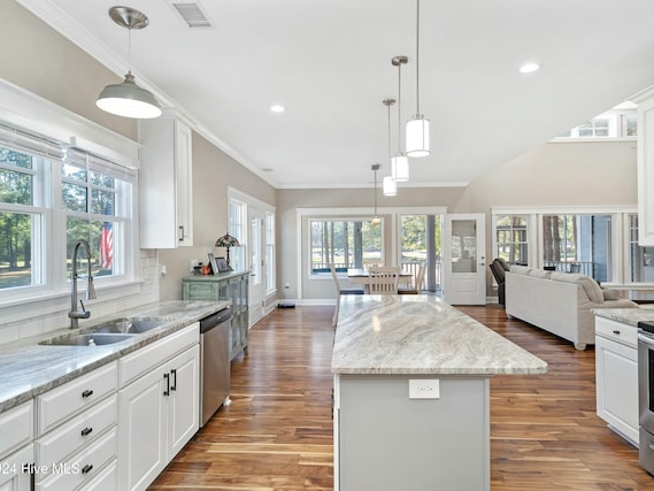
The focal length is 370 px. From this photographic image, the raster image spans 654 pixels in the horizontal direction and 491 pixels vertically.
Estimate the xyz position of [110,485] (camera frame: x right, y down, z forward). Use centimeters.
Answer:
(-96, 107, 168)

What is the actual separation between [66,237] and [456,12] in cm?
272

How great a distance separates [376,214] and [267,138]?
12.8 ft

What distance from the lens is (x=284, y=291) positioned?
8.27 metres

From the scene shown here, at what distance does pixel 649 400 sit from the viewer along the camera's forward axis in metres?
2.04

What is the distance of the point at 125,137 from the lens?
2.88 m

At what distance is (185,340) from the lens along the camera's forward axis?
2425mm

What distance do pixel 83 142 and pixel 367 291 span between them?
4.63m

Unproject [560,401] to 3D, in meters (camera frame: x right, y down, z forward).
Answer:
(2.02, 1.35, 3.09)

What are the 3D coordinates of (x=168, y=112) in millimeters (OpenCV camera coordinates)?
(-1274, -1076, 3027)

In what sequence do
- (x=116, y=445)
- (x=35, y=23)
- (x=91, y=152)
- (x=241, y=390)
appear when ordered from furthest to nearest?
(x=241, y=390), (x=91, y=152), (x=35, y=23), (x=116, y=445)

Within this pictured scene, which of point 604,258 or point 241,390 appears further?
point 604,258

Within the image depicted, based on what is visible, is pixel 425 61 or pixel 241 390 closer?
pixel 425 61

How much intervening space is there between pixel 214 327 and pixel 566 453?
259 cm

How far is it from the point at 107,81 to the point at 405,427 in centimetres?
296

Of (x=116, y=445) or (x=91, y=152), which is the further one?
(x=91, y=152)

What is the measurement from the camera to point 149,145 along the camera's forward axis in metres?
3.06

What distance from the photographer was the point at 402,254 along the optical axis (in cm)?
852

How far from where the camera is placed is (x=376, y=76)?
9.74 feet

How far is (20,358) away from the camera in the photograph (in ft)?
5.35

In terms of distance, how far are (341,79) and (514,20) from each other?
1324 mm

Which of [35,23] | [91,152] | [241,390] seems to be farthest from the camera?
[241,390]

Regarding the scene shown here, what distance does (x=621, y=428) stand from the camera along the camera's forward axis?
7.79ft
